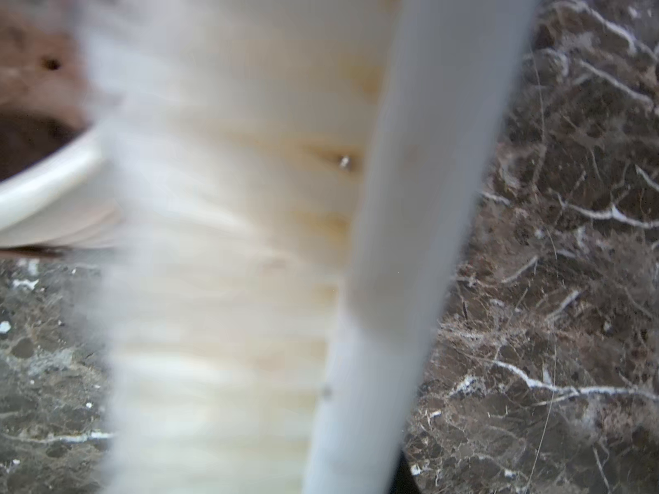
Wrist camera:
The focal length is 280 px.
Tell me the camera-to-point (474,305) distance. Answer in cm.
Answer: 25.1 cm from the camera.
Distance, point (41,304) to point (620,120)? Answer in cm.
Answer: Looks like 54.3 cm.
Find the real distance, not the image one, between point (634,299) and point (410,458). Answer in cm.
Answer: Roughly 26.5 cm in a straight line.
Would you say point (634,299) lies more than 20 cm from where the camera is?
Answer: Yes.
